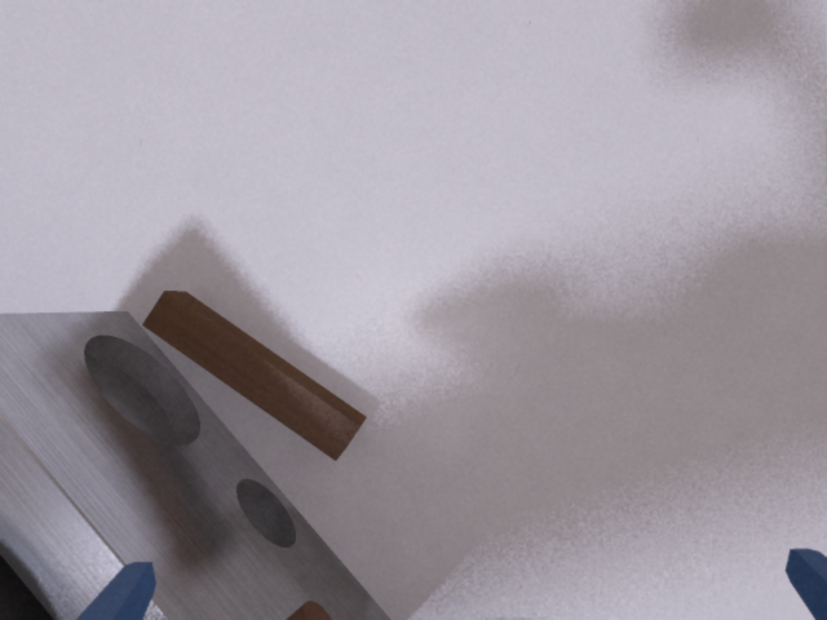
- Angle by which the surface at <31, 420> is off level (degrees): 90
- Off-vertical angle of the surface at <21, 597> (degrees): 1
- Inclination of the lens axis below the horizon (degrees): 86
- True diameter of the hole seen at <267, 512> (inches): 1.1
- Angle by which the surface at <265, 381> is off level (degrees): 0
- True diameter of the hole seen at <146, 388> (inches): 1.8
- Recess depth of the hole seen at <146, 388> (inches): 0.4
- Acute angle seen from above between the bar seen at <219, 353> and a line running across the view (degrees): 34
